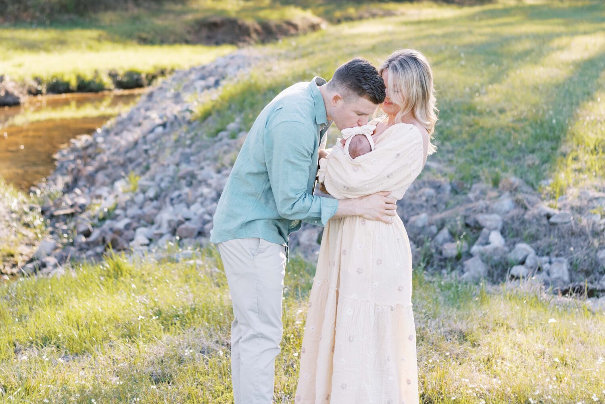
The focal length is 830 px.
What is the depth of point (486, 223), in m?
7.324
